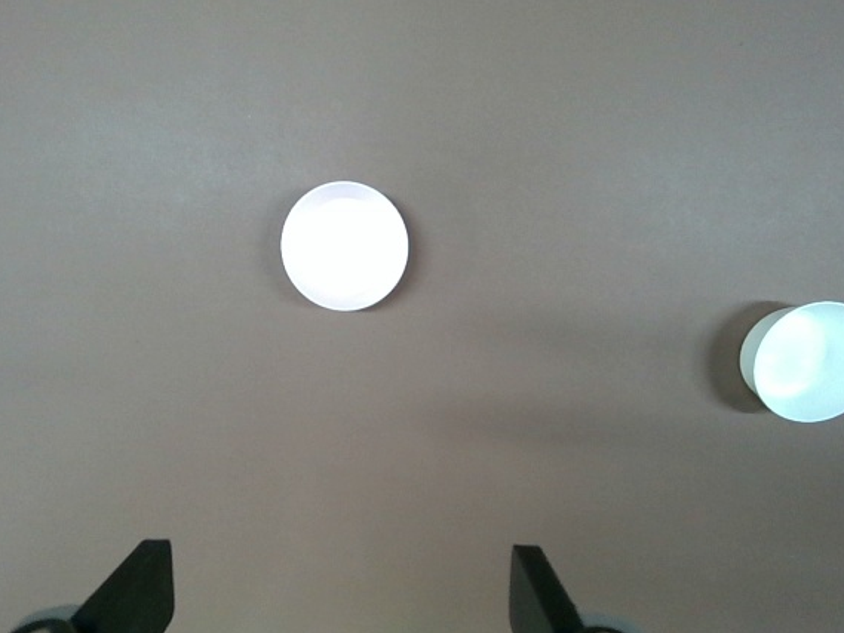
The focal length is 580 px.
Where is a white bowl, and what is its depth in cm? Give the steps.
Location: (794, 355)
Edge pixels: (794, 307), (794, 420)
Size in the image = 420 - 307 = 113 px
Real size ~ 11.2 cm
Distance from the camera = focal length * real size / size in the image = 580 * 11.2 / 113 = 57.5 cm
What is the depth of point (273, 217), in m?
0.58
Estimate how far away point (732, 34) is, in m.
0.53
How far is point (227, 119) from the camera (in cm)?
56.1
